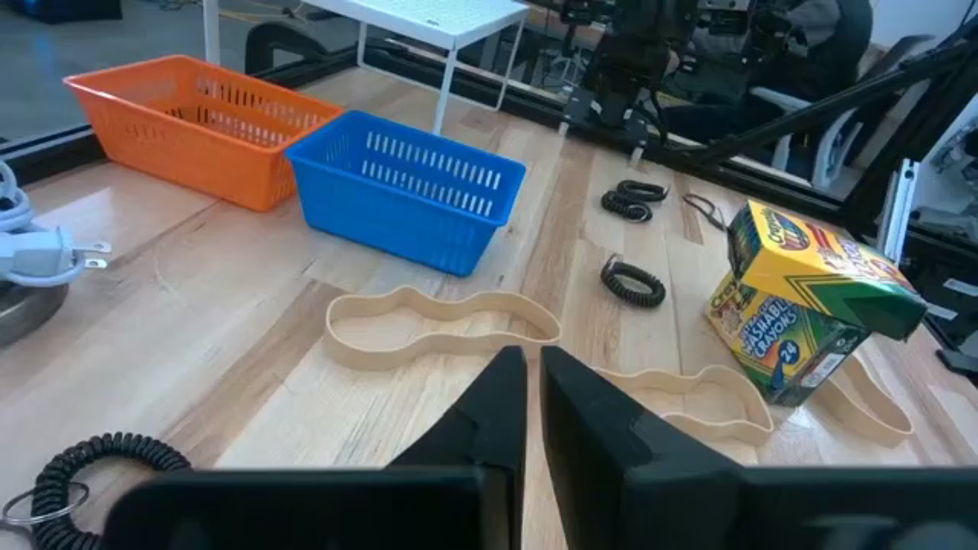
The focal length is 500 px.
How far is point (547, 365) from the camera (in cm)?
9.5
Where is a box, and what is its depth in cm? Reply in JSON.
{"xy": [813, 292], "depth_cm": 29.0}
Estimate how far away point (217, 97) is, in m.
0.42
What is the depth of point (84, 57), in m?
2.50
